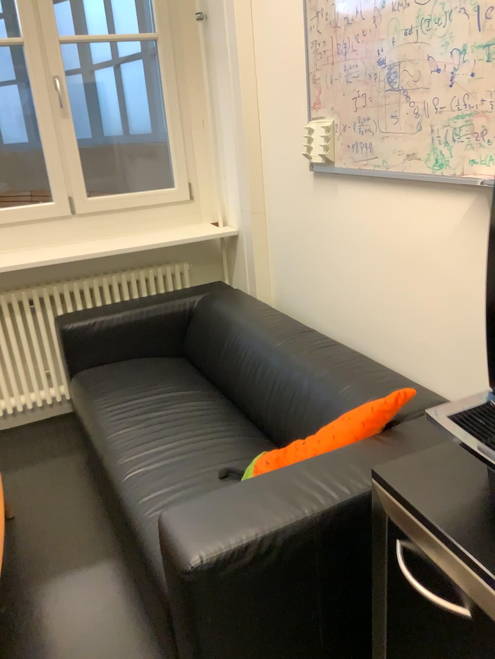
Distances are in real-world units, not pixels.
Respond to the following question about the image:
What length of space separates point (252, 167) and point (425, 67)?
1.10 metres

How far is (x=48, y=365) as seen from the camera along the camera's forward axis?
2701mm

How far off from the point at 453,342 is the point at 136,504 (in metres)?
0.99

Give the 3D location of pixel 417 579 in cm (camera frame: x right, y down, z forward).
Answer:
(24, 36, 77)

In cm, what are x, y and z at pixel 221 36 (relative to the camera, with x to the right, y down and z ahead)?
(-11, -128, 246)

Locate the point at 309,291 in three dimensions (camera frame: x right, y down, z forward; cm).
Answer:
(25, -12, 218)

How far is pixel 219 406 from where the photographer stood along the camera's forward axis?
6.89 feet

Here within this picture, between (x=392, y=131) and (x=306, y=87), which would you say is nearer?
(x=392, y=131)

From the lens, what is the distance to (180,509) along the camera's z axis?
118cm

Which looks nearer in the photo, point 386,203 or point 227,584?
point 227,584

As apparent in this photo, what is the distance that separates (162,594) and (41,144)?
2.11 meters

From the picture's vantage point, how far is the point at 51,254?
8.47 ft

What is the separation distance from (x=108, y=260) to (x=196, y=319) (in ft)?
1.80

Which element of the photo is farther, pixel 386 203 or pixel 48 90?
pixel 48 90

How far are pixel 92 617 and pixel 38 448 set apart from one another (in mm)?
1137

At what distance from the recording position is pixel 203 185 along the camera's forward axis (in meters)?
2.88

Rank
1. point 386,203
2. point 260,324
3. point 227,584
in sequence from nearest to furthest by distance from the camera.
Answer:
point 227,584 → point 386,203 → point 260,324

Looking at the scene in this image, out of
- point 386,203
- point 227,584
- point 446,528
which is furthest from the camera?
point 386,203

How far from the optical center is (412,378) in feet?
5.46

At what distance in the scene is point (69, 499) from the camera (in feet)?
7.40

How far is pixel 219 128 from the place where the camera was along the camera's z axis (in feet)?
8.86

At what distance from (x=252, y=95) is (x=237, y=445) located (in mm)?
1416

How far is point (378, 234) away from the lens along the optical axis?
1.68 m
